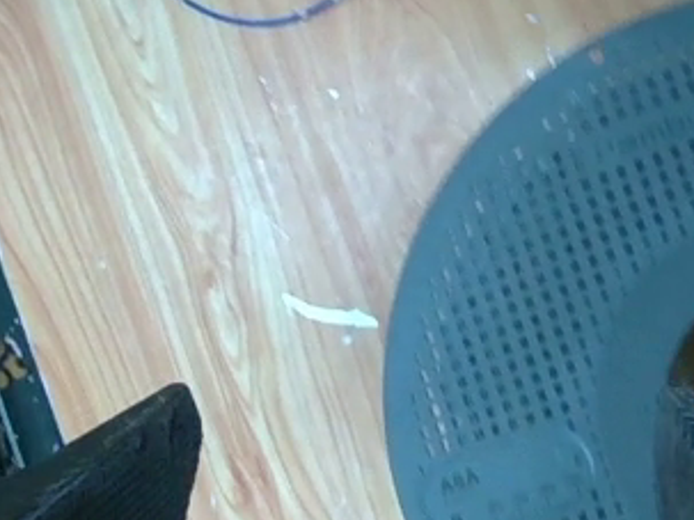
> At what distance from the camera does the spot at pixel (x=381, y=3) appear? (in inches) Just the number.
13
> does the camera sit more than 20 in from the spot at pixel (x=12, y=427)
no
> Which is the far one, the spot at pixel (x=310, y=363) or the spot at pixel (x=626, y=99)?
spot at pixel (x=310, y=363)
